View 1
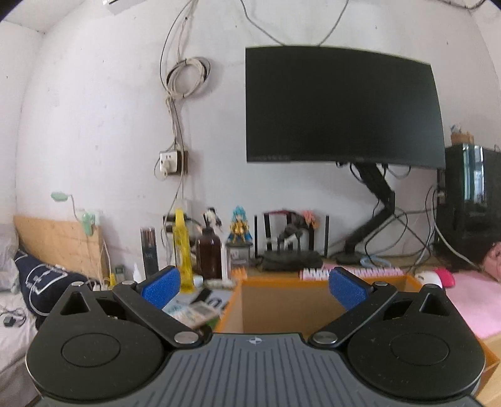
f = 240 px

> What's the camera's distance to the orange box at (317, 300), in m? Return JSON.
{"answer_m": 0.346}
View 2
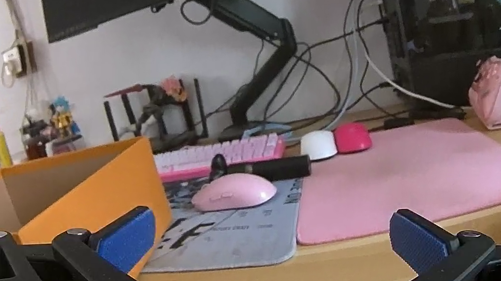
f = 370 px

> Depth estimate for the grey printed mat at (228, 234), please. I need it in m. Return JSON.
{"answer_m": 0.382}
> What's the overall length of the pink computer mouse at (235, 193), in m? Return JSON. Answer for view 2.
{"answer_m": 0.108}
